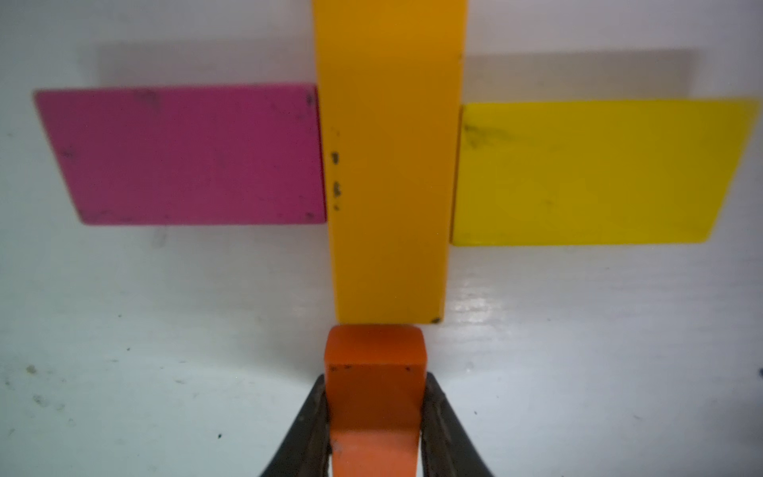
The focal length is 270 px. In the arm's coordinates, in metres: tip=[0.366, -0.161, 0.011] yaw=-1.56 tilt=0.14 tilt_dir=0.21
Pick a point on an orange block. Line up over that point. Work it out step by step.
Orange block: pixel (373, 413)
Going straight down, the gripper lands at: (377, 386)
Offset right in the picture ≈ -0.001 m
Offset up in the picture ≈ 0.005 m (as if seen from straight overhead; perspective puts the point's pixel below the landing spot)
Picture right, in the arm's axes = (cos(yaw), sin(yaw)) = (cos(-1.56), sin(-1.56)) = (0.011, -1.000)
Picture up, in the arm's axes = (-sin(yaw), cos(yaw)) = (1.000, 0.011)
Move = offset right · picture right + offset up · picture up = -0.001 · (0.011, -1.000) + 0.005 · (1.000, 0.011) = (0.005, 0.001) m
Target = tip + move = (0.366, -0.161) + (0.005, 0.001) = (0.371, -0.160) m
Distance to move = √(0.005² + 0.001²) = 0.005 m
Lined up already (within 0.02 m)? 0.005 < 0.02, so yes
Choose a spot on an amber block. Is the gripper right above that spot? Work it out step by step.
Amber block: pixel (388, 165)
Going straight down, the gripper lands at: (377, 386)
Offset right in the picture ≈ 0.003 m
Offset up in the picture ≈ 0.073 m
Picture right, in the arm's axes = (cos(yaw), sin(yaw)) = (cos(-1.56), sin(-1.56)) = (0.011, -1.000)
Picture up, in the arm's axes = (-sin(yaw), cos(yaw)) = (1.000, 0.011)
Move = offset right · picture right + offset up · picture up = 0.003 · (0.011, -1.000) + 0.073 · (1.000, 0.011) = (0.073, -0.002) m
Target = tip + move = (0.366, -0.161) + (0.073, -0.002) = (0.439, -0.163) m
Distance to move = √(0.073² + (-0.002)²) = 0.073 m
Lined up (within 0.02 m)? 0.073 ≥ 0.02, so no
